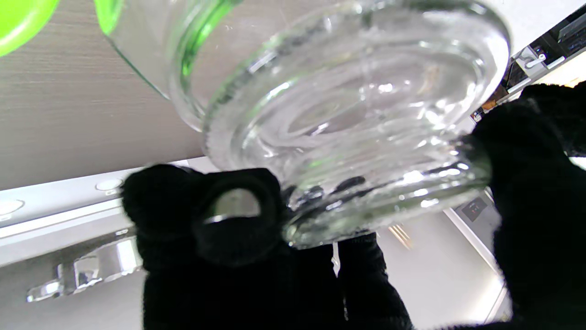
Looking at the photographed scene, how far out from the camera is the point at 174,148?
365mm

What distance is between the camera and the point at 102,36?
189 millimetres

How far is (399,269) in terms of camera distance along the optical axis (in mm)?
452

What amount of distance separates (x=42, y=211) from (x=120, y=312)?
0.157 metres

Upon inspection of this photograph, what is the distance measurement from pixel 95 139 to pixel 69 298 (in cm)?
18.1

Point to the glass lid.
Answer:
(361, 151)

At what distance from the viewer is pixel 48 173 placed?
298mm

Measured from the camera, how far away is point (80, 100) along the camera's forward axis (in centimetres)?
23.0

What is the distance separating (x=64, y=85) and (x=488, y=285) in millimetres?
764

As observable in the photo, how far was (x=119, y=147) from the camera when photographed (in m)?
0.313

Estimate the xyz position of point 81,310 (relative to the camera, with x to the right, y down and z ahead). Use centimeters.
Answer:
(-24.1, 16.3, 27.2)

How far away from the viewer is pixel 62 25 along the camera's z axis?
170 millimetres

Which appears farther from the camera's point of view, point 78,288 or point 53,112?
point 78,288

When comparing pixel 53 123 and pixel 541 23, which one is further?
pixel 541 23

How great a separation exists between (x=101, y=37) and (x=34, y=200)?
0.822 feet

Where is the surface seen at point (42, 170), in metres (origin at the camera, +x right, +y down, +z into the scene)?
(-0.303, 0.010, 0.291)

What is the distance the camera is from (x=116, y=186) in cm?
35.4

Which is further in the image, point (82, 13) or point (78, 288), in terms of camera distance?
point (78, 288)
